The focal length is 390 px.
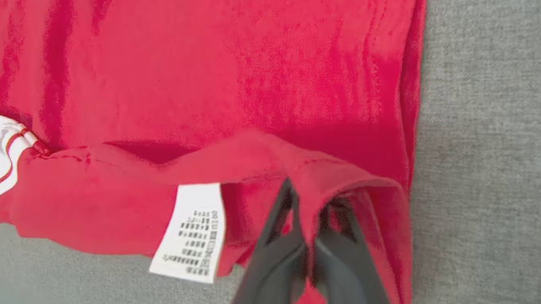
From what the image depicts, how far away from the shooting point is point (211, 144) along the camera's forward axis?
19.6 centimetres

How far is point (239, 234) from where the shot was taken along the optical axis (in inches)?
6.82

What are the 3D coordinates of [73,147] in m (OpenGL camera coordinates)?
(-0.131, 0.003, -0.273)

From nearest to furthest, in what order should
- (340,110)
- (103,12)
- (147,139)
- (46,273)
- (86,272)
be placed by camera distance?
1. (340,110)
2. (147,139)
3. (103,12)
4. (86,272)
5. (46,273)

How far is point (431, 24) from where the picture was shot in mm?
144

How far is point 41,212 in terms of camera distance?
25.8cm

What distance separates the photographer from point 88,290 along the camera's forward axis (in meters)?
0.284

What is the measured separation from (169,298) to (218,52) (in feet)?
0.467

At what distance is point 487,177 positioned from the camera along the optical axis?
12.8cm

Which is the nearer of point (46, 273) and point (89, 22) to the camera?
point (89, 22)

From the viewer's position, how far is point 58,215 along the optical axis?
251 millimetres

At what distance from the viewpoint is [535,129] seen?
120 millimetres

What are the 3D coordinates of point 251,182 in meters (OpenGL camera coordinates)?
(-0.008, -0.013, -0.169)

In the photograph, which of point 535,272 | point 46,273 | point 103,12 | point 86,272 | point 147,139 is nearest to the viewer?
point 535,272

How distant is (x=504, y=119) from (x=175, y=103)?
15.7cm

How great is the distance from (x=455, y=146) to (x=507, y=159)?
1.7 cm

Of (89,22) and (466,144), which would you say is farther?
(89,22)

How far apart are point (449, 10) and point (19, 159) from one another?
0.284m

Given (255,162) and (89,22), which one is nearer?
(255,162)

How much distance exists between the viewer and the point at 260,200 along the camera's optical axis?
0.167 meters

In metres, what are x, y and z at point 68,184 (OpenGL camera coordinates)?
(-0.120, -0.019, -0.243)

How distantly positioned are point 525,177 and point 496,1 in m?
0.062
